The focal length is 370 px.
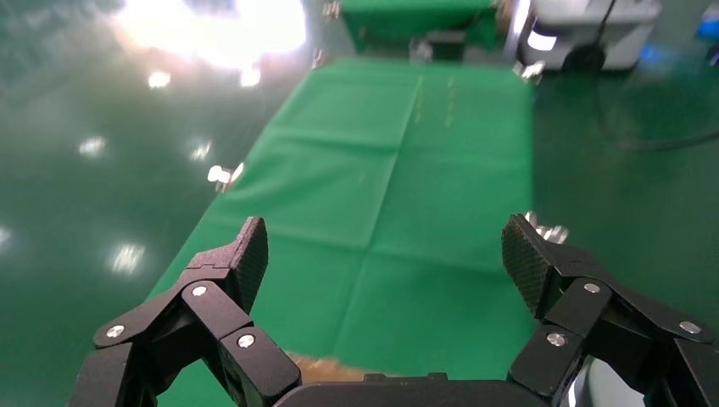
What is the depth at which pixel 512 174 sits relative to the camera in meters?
0.710

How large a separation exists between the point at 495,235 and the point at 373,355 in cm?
28.7

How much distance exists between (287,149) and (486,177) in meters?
0.406

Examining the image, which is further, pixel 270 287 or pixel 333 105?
pixel 333 105

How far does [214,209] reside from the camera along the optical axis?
2.229 ft

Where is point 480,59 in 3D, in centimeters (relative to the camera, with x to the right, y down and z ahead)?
(32.6, -40.4, 99.9)

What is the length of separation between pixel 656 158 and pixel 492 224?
17.53 inches

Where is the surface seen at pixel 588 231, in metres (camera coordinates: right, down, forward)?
(0.406, 0.043, 0.654)

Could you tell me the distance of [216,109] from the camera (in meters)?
0.918

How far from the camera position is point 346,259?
0.605 metres

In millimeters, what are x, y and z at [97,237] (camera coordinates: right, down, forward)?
(-482, 55, 671)

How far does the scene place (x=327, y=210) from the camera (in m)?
0.670

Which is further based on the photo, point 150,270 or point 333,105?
point 333,105

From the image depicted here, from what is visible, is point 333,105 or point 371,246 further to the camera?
point 333,105

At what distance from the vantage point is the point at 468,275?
22.89 inches

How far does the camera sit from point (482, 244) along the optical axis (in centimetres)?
61.4

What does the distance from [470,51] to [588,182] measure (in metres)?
0.512

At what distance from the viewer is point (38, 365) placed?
529 millimetres

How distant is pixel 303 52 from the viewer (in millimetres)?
1082

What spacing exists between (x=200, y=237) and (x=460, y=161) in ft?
1.668

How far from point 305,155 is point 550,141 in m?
0.535
